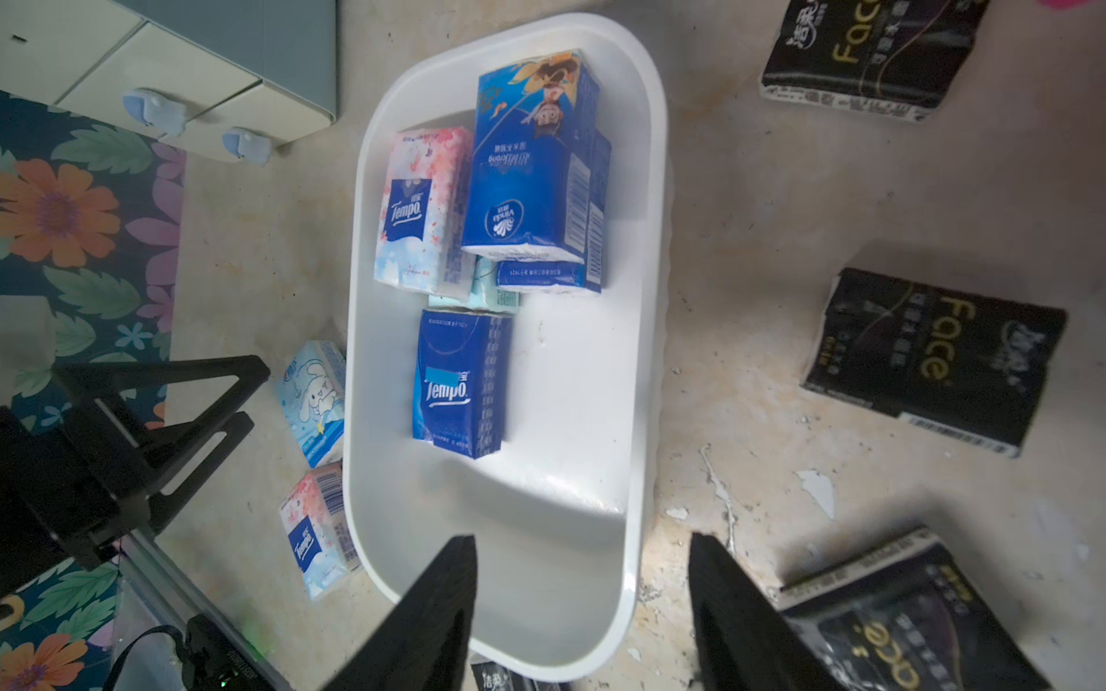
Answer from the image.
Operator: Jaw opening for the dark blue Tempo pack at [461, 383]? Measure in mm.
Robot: 54 millimeters
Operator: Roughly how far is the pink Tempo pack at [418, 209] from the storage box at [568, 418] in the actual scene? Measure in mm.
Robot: 125 millimeters
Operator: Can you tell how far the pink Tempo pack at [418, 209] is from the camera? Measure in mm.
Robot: 182 millimeters
